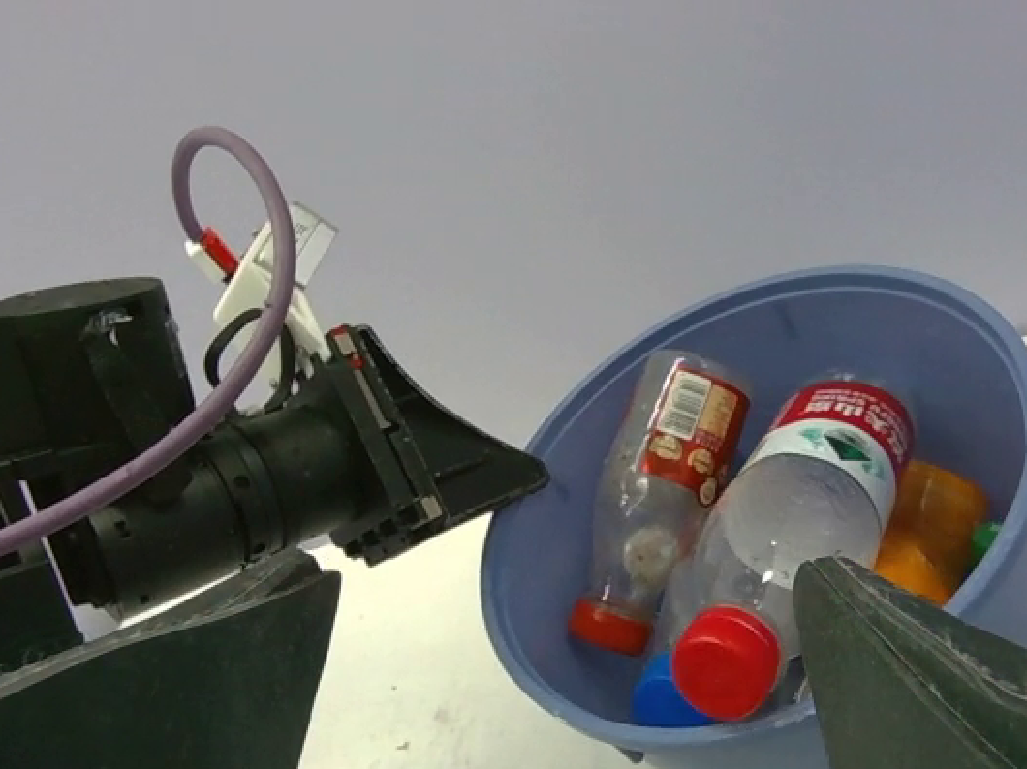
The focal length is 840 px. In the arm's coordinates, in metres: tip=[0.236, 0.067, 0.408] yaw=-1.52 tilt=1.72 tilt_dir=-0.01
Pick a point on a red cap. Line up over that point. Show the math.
Red cap: at (729, 653)
Spot straight below the gripper: below the image
Gap right in the image ≈ 0.002 m
Gap up in the image ≈ 0.069 m
Image right, in the arm's axes = (cos(yaw), sin(yaw)) = (cos(-1.52), sin(-1.52)) = (0.051, -0.999)
Image up, in the arm's axes = (-sin(yaw), cos(yaw)) = (0.999, 0.051)
Move = gap right * image right + gap up * image up = 0.002 * (0.051, -0.999) + 0.069 * (0.999, 0.051) = (0.069, 0.002) m
Target = tip + move = (0.236, 0.067) + (0.069, 0.002) = (0.305, 0.069) m
Distance to move = sqrt(0.069^2 + 0.002^2) = 0.069 m
Lined up to begin with (within 0.02 m)? 0.069 >= 0.02, so no
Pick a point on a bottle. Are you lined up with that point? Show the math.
Bottle: at (803, 508)
Spot straight below the gripper: below the image
Gap right in the image ≈ 0.037 m
Gap up in the image ≈ 0.137 m
Image right, in the arm's axes = (cos(yaw), sin(yaw)) = (cos(-1.52), sin(-1.52)) = (0.051, -0.999)
Image up, in the arm's axes = (-sin(yaw), cos(yaw)) = (0.999, 0.051)
Move = gap right * image right + gap up * image up = 0.037 * (0.051, -0.999) + 0.137 * (0.999, 0.051) = (0.139, -0.030) m
Target = tip + move = (0.236, 0.067) + (0.139, -0.030) = (0.375, 0.037) m
Distance to move = sqrt(0.139^2 + (-0.030)^2) = 0.142 m
Lined up (within 0.02 m)? 0.142 >= 0.02, so no
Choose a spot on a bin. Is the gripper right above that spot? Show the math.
Bin: at (888, 324)
Spot straight below the gripper: below the image
Gap right in the image ≈ 0.097 m
Gap up in the image ≈ 0.234 m
Image right, in the arm's axes = (cos(yaw), sin(yaw)) = (cos(-1.52), sin(-1.52)) = (0.051, -0.999)
Image up, in the arm's axes = (-sin(yaw), cos(yaw)) = (0.999, 0.051)
Move = gap right * image right + gap up * image up = 0.097 * (0.051, -0.999) + 0.234 * (0.999, 0.051) = (0.239, -0.085) m
Target = tip + move = (0.236, 0.067) + (0.239, -0.085) = (0.475, -0.018) m
Distance to move = sqrt(0.239^2 + (-0.085)^2) = 0.254 m
Lined up (within 0.02 m)? 0.254 >= 0.02, so no
